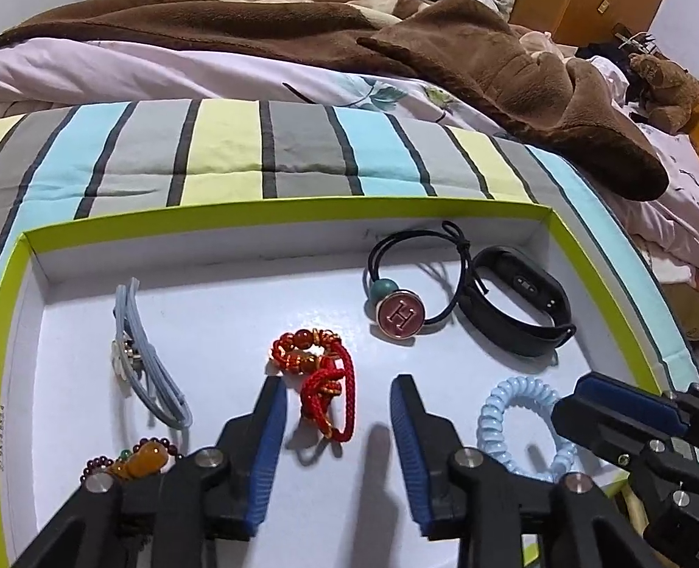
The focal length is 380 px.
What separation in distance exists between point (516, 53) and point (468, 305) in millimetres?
554

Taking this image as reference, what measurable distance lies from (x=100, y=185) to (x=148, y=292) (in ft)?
0.278

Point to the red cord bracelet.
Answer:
(315, 382)

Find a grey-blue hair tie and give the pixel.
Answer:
(148, 358)

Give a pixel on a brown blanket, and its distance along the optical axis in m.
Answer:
(343, 29), 0.535 m

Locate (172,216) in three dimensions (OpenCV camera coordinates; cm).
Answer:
(-6.9, -2.7, 13.3)

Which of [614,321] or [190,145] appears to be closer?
[614,321]

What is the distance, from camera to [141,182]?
6.98 inches

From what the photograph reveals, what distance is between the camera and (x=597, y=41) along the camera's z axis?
130.1cm

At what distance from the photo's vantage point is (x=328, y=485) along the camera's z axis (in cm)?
11.5

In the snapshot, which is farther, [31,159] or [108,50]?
[108,50]

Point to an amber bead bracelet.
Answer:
(136, 461)

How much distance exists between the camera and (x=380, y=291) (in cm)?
15.8

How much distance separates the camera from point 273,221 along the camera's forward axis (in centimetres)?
15.2

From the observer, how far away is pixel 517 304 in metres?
0.189

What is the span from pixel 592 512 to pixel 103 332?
0.166 metres

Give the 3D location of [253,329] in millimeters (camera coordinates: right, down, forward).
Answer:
(-38, 18, 144)

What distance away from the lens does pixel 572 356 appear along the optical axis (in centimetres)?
17.9

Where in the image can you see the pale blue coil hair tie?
(516, 419)

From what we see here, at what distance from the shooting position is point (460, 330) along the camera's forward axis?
0.168 m

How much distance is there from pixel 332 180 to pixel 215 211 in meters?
0.090

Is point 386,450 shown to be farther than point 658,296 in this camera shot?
No
